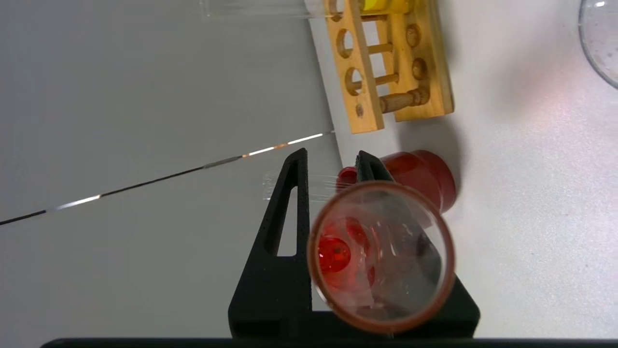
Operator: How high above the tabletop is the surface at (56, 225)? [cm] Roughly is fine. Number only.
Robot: 37
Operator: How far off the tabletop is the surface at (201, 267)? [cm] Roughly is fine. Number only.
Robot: 24
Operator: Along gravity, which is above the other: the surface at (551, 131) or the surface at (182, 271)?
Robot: surface at (182, 271)
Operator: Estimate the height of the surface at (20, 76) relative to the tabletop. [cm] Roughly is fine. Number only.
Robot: 35
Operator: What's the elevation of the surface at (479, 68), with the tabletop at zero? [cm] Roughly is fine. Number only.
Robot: 0
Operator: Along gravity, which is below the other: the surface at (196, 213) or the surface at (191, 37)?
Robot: surface at (191, 37)
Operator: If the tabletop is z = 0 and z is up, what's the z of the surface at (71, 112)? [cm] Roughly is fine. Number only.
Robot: 32
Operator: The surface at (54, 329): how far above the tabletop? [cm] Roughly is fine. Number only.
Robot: 41
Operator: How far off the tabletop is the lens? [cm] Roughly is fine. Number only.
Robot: 24
